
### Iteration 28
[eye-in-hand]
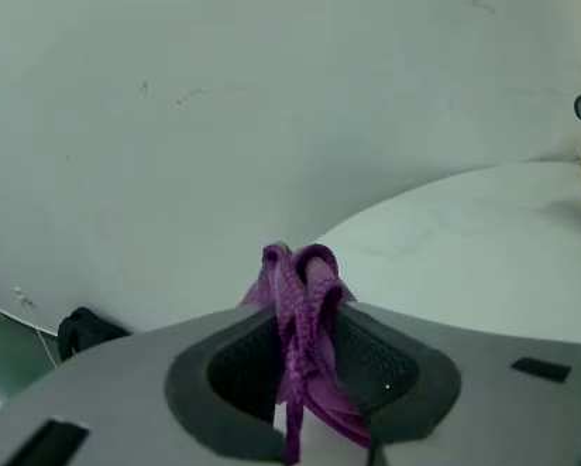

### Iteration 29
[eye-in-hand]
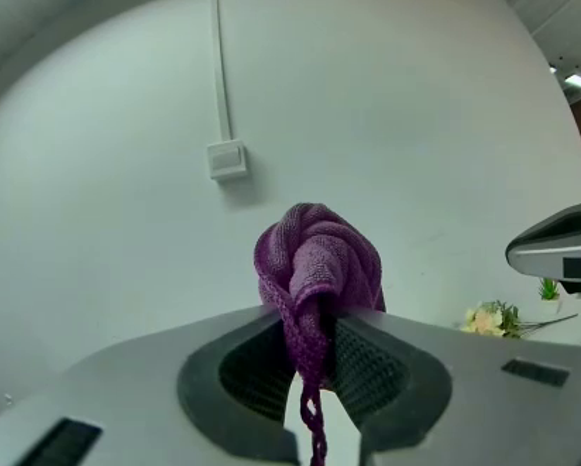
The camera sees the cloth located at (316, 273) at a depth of 100 millimetres.
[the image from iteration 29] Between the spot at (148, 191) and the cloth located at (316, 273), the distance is 587 millimetres.
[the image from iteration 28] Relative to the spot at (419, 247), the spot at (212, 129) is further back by 83 millimetres.
